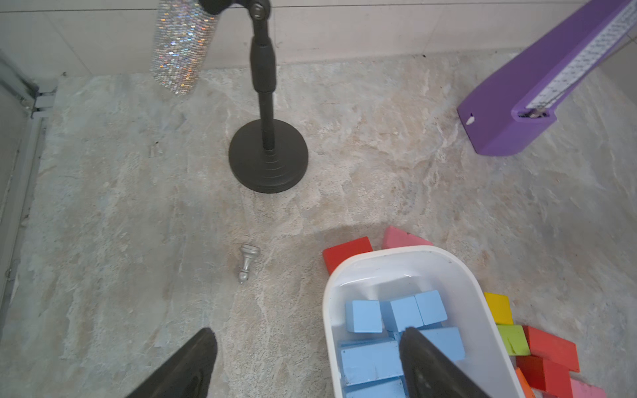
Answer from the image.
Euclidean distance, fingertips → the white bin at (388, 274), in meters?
0.203 m
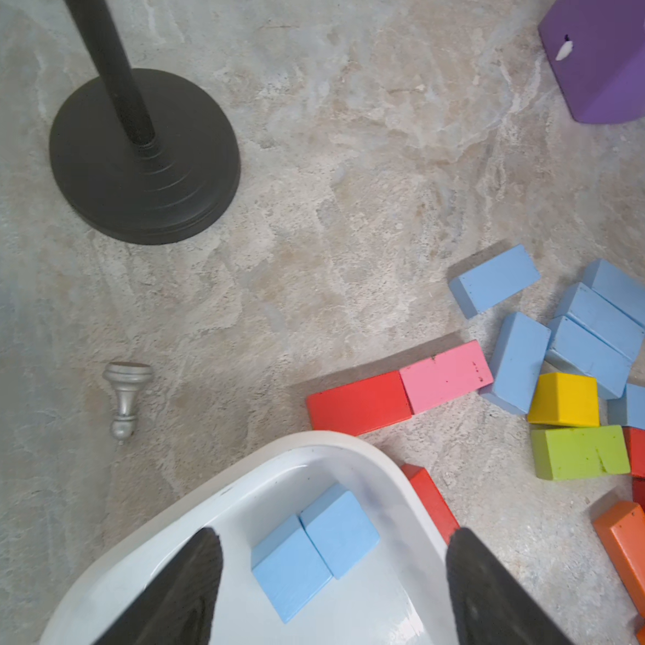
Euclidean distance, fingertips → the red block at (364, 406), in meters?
0.122 m
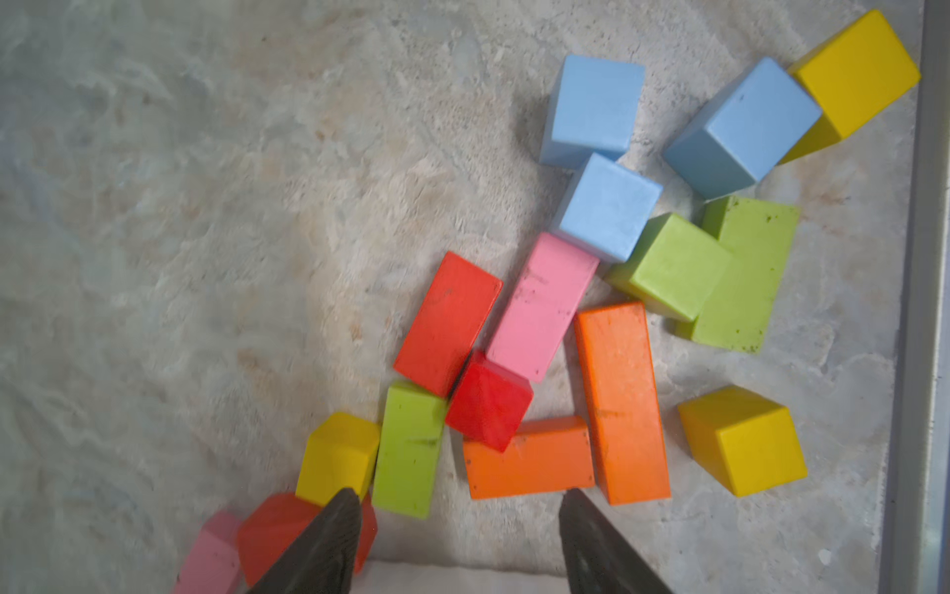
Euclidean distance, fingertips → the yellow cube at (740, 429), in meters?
0.121 m
